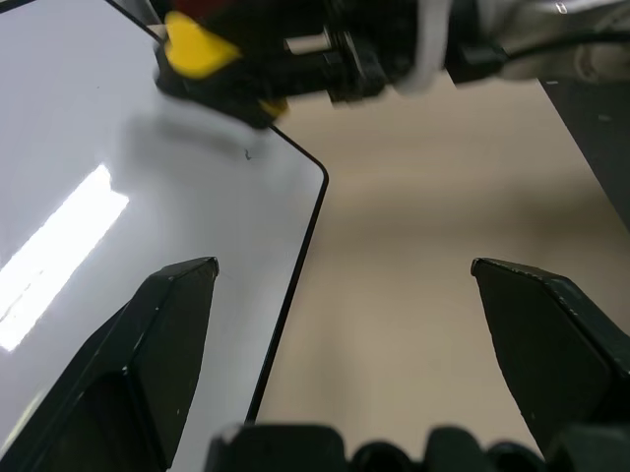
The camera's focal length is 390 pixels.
Guess how far pixel [618, 349] is from the lens. In cm, please. 6.2 centimetres.
Tell me which of pixel [416, 65] and pixel [552, 350] is more distant from the lens. Pixel [416, 65].
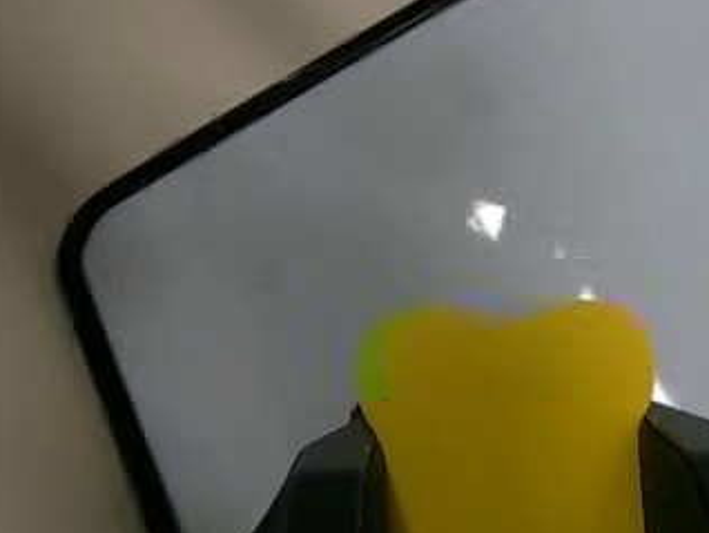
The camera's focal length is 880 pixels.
Guess how far pixel [438, 402] is from the lens. In cm, please. 9.2 centimetres.
Tell me which of pixel [525, 529] and pixel [270, 114] is more distant from the lens. Pixel [270, 114].
